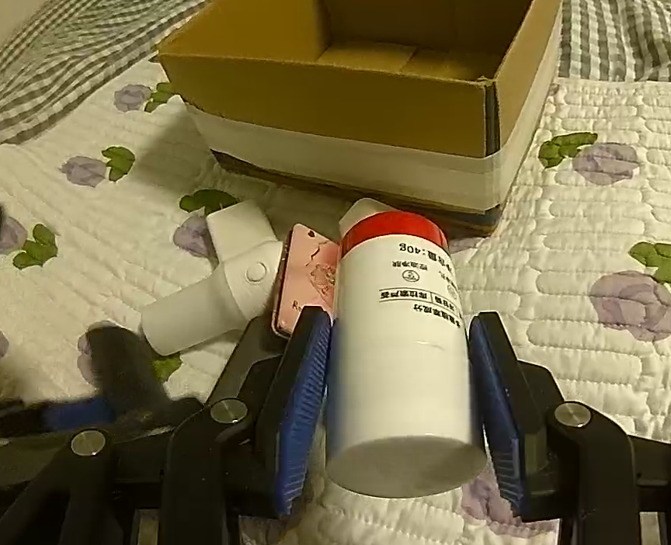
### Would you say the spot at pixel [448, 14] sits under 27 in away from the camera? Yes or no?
Yes.

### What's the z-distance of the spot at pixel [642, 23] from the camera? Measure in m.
The spot at pixel [642, 23] sits about 0.338 m away.

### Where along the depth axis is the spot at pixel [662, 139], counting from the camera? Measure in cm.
It's about 26.9 cm away.

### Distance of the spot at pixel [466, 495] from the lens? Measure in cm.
Estimated at 18.5 cm.

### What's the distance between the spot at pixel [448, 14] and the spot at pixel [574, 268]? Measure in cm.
Straight line: 23.7 cm.

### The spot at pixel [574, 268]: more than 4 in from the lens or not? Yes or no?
Yes.

